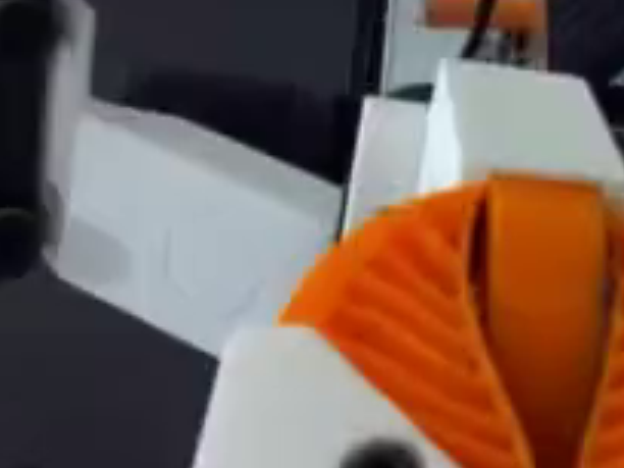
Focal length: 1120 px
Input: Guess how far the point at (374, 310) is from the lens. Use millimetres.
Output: The camera is 139 millimetres from the point at (374, 310).
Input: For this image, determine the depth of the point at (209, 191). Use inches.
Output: It's roughly 11.8 inches from the lens.
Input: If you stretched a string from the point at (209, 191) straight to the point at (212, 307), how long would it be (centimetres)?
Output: Straight line: 3.3 centimetres.
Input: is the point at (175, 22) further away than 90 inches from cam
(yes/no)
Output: yes
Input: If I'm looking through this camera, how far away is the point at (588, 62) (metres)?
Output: About 0.981 metres.
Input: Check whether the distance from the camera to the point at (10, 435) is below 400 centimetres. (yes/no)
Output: yes
